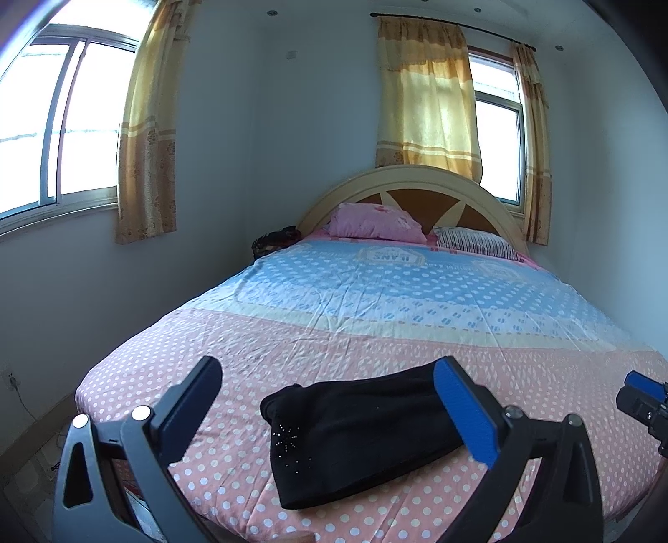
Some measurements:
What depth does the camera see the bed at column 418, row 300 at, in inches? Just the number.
27.6

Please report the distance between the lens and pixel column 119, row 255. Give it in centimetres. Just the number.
93.5

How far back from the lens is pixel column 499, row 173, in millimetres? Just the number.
1642

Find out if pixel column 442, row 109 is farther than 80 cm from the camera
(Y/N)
Y.

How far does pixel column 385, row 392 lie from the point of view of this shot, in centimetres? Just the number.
32.0

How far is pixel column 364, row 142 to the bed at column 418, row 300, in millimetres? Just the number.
1585

